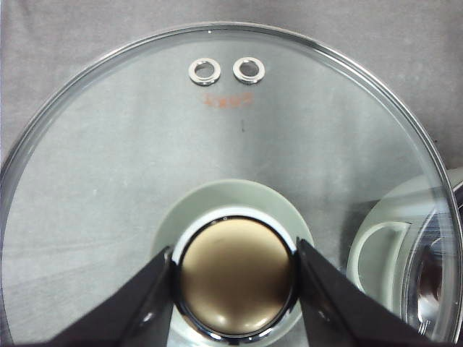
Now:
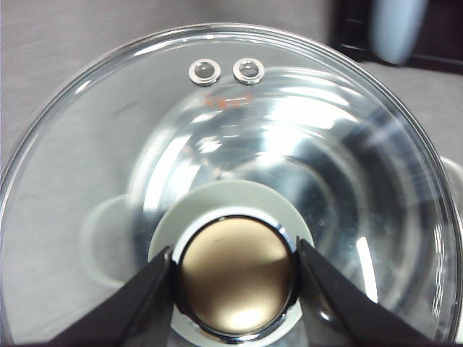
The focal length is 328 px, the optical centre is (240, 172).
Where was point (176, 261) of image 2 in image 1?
moved
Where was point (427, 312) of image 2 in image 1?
out of view
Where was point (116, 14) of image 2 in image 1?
[372, 34]
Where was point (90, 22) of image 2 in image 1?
[345, 33]
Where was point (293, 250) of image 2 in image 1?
moved
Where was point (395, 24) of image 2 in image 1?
out of view
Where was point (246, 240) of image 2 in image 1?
moved
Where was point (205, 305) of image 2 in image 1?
on the gripper
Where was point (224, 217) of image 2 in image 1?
moved
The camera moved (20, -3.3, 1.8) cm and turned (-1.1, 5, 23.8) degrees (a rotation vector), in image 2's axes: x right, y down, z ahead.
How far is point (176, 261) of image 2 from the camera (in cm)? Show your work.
Same point in image 1: it moved, so can't triangulate
Estimated depth ≈ 10.9 cm
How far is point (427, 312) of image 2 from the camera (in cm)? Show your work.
Same point in image 1: out of view, so can't triangulate
Estimated depth ≈ 17.1 cm
